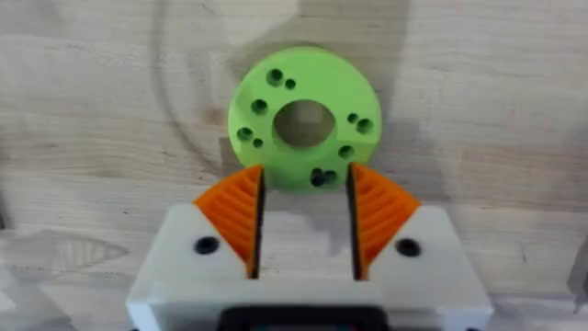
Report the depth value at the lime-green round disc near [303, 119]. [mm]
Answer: 211
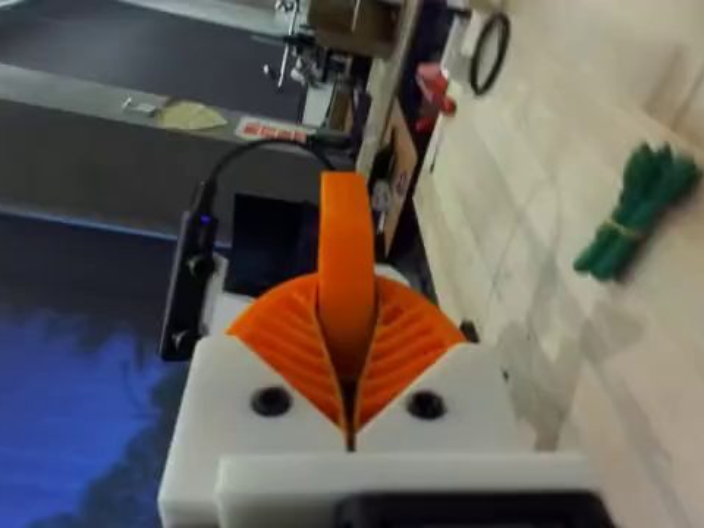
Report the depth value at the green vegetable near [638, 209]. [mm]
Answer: 333
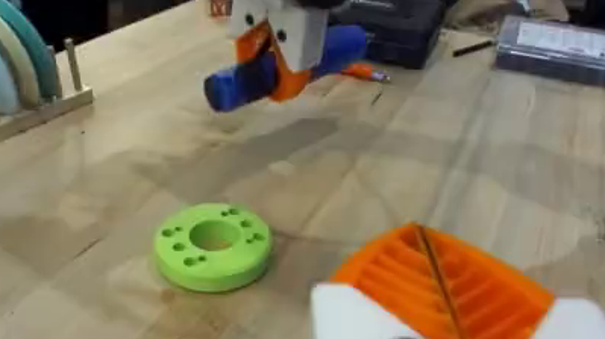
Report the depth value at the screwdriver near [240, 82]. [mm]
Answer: 486
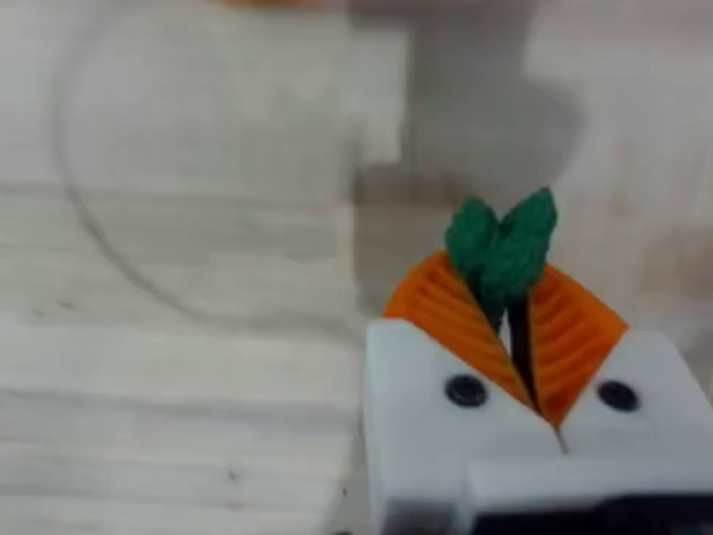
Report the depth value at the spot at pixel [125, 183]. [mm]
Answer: 314
